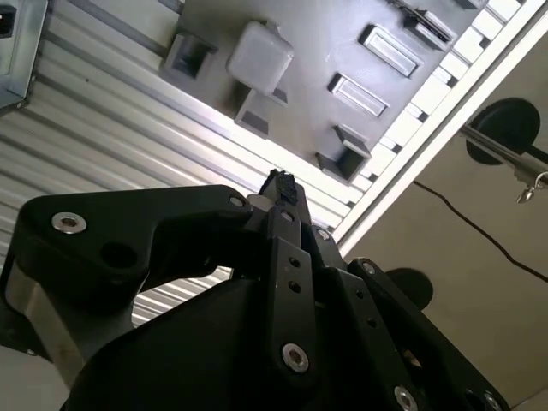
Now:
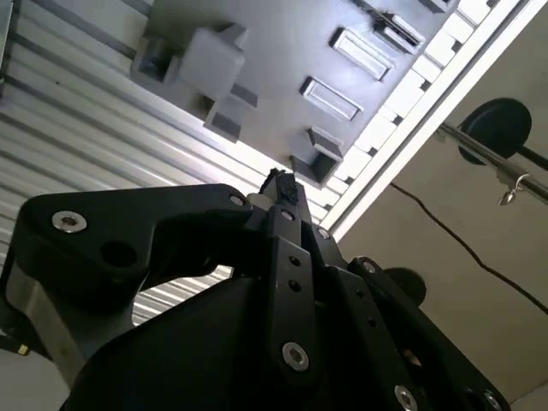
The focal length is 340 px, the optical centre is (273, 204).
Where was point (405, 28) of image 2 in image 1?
[437, 24]
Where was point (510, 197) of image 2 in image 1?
[529, 195]
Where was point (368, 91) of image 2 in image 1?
[396, 87]
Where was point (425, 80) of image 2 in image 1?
[452, 77]
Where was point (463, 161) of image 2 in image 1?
[471, 161]
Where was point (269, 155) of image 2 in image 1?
[295, 152]
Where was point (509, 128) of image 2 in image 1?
[518, 127]
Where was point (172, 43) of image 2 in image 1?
[202, 40]
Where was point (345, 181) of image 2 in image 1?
[369, 178]
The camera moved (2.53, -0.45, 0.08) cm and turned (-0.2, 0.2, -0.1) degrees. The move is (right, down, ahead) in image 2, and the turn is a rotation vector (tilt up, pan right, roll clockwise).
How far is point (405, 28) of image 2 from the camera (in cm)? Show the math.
Same point in image 1: (437, 24)
Lens distortion: small
Corrected for the turn = (437, 24) rotated by (0.2, -0.2, 0.1) degrees = (436, 23)
Parallax in x = 436 − 405 = 31 px
Pixels from centre = 436 − 273 = 163 px
Depth = (focal length × move right − pixels from centre × move ahead) ÷ parallax = (340 × 2.53 − 163 × 0.08) ÷ 31 = (860.2 − 13.04) ÷ 31 = 847.16 ÷ 31 = 27.3 cm
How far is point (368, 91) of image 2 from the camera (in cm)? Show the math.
Same point in image 1: (396, 87)
Lens distortion: small
Corrected for the turn = (396, 87) rotated by (0.2, -0.2, 0.1) degrees = (395, 86)
Parallax in x = 395 − 368 = 27 px
Pixels from centre = 395 − 273 = 122 px
Depth = (focal length × move right − pixels from centre × move ahead) ÷ parallax = (340 × 2.53 − 122 × 0.08) ÷ 27 = (860.2 − 9.76) ÷ 27 = 850.44 ÷ 27 = 31.5 cm
